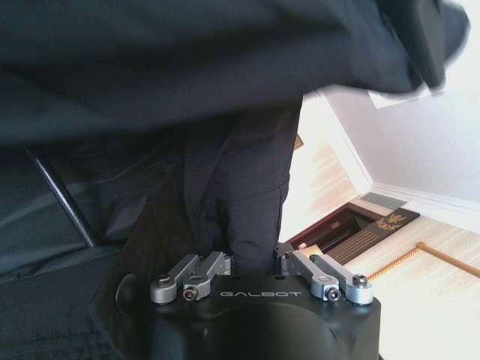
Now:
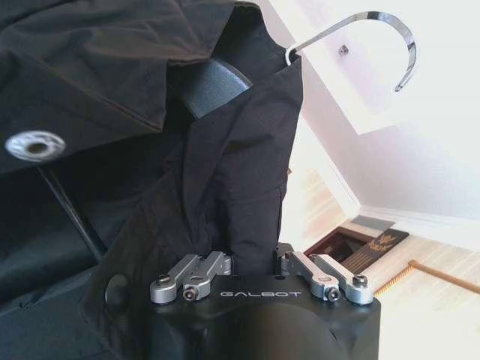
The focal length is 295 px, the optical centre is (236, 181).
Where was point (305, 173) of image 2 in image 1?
[318, 146]
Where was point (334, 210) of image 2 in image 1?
[345, 185]
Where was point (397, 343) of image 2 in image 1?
[395, 323]
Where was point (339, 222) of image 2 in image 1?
[349, 198]
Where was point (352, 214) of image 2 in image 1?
[363, 191]
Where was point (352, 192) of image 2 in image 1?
[365, 168]
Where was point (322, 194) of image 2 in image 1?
[333, 169]
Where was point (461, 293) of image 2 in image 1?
[468, 279]
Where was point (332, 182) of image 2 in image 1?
[345, 157]
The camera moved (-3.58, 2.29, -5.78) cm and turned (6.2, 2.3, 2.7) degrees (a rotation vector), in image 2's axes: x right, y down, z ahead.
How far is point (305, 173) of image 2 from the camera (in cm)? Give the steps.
Match in image 1: (318, 146)
Lens distortion: small
Without the rotation = (318, 146) rotated by (-6.2, -2.3, -2.7) degrees = (304, 175)
Shift in y = 175 − 173 = 2 px, too small to triangulate
Depth ≈ 386.1 cm
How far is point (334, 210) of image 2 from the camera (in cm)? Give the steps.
Match in image 1: (345, 185)
Lens distortion: small
Without the rotation = (345, 185) rotated by (-6.2, -2.3, -2.7) degrees = (333, 212)
Shift in y = 212 − 210 = 2 px, too small to triangulate
Depth ≈ 390.2 cm
